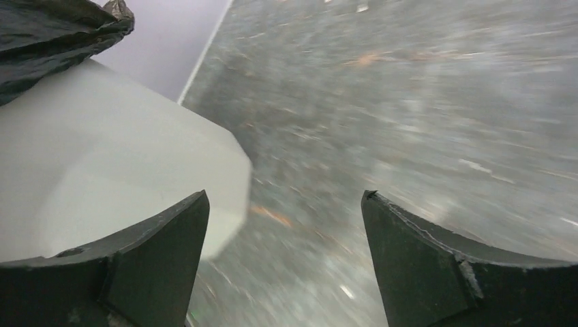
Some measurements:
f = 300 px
The estimated distance from the surface at (515, 119) to the surface at (72, 220) is 30.6 centimetres.
The estimated distance from the surface at (570, 125) to the surface at (517, 21) is 8.0 centimetres.
The estimated distance from the surface at (158, 45) to the surface at (233, 172) is 30.4 centimetres.
The range from the camera to the surface at (514, 25) is 20.1 centimetres.
Looking through the camera, the surface at (233, 172) is about 31.1 centimetres away.
In camera coordinates, the surface at (72, 220) has a depth of 20.5 centimetres.
